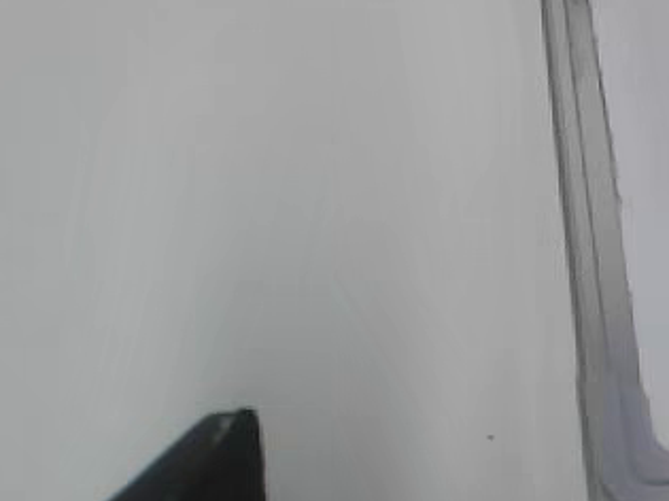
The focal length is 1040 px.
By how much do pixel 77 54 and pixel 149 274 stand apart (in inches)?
4.61

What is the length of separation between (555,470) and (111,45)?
10.24 inches

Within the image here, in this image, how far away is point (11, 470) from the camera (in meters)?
0.37

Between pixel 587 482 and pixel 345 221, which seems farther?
pixel 345 221

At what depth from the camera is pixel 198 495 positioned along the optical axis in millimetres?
101

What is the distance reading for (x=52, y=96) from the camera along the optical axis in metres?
0.45

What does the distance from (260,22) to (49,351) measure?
16.4 centimetres

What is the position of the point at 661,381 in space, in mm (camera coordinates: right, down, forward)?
(111, 45, 346)

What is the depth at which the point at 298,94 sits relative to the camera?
1.422ft

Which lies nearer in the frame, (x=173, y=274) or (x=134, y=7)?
(x=173, y=274)

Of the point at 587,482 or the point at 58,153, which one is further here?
the point at 58,153

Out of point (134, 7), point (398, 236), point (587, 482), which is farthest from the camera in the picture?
point (134, 7)

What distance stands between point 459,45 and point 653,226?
0.385 ft

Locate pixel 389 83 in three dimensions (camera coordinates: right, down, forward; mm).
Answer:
(23, -69, 430)

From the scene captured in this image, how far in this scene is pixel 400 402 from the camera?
36.1 cm

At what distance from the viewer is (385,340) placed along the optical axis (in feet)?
1.23

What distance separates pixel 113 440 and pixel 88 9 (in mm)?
201

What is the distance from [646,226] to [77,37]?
10.05 inches

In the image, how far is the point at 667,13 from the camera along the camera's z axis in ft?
1.39

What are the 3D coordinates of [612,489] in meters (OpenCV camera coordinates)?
(0.089, 0.076, 0.329)

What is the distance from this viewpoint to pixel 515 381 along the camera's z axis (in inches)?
14.11

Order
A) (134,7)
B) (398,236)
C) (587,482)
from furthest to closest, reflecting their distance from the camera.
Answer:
(134,7) → (398,236) → (587,482)

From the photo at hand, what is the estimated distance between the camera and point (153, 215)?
414 millimetres
